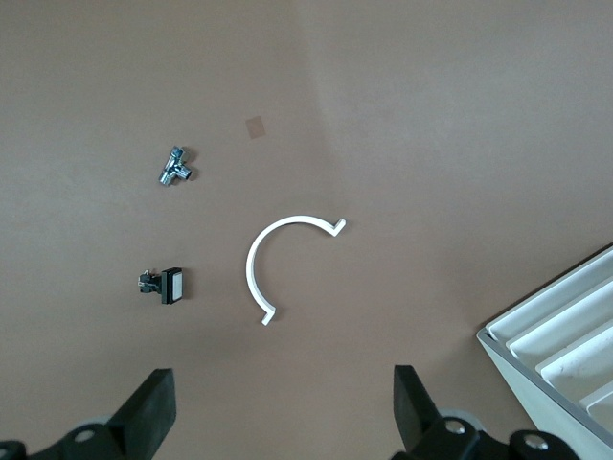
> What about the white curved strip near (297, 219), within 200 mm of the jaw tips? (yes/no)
No
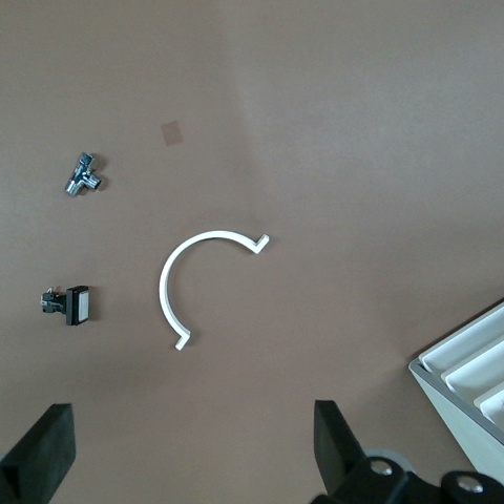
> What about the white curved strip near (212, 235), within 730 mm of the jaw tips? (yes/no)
Yes
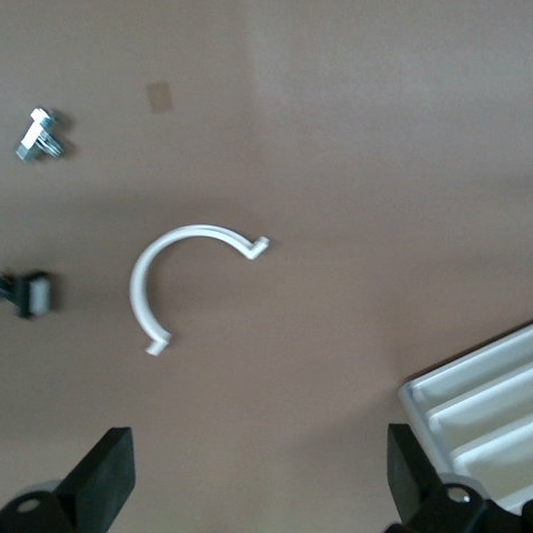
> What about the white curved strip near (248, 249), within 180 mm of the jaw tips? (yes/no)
No
